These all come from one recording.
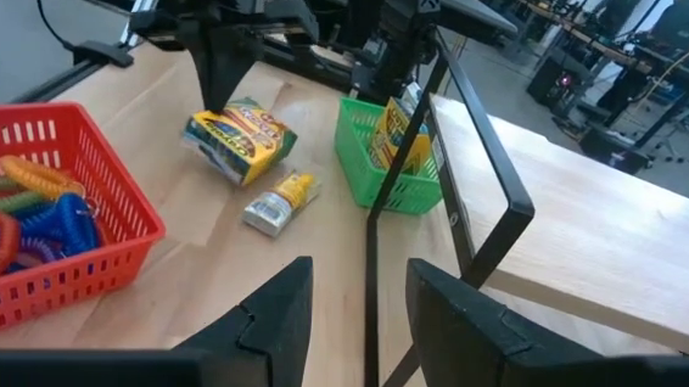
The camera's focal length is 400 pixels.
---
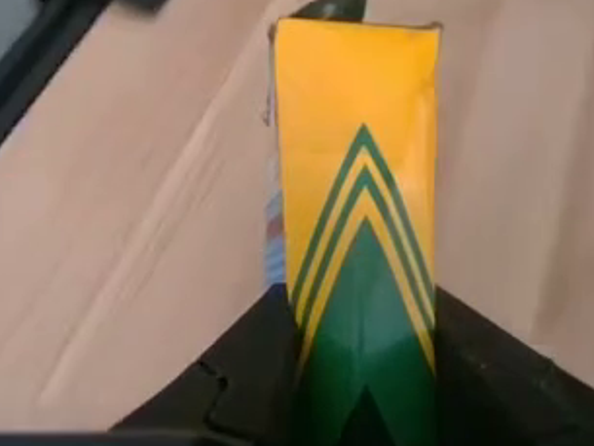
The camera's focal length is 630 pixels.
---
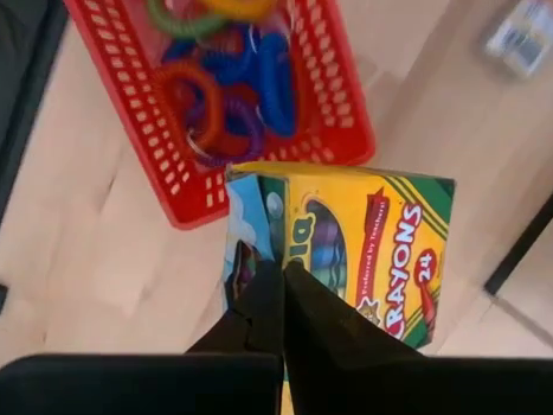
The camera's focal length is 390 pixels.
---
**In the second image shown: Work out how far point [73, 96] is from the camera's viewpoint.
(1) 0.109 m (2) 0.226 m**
2

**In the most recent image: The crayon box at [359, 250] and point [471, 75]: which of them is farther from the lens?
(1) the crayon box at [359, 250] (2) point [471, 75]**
2

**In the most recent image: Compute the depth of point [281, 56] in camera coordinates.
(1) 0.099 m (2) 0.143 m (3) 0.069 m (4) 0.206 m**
4

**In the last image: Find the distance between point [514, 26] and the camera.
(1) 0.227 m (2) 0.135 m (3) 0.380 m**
1

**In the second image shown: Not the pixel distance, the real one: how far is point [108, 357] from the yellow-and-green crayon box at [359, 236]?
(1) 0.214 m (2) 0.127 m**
2

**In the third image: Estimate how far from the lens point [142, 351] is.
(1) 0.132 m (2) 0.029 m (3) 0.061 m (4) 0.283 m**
4

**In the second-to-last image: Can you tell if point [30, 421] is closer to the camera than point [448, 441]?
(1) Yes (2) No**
2

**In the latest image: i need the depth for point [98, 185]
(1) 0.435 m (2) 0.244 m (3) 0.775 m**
2

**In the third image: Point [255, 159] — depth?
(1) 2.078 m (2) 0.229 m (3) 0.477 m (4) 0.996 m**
2

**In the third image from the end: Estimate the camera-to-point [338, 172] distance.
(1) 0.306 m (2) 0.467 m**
2

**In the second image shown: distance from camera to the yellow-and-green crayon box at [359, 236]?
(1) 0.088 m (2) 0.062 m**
1

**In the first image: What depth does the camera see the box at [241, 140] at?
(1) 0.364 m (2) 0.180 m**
1

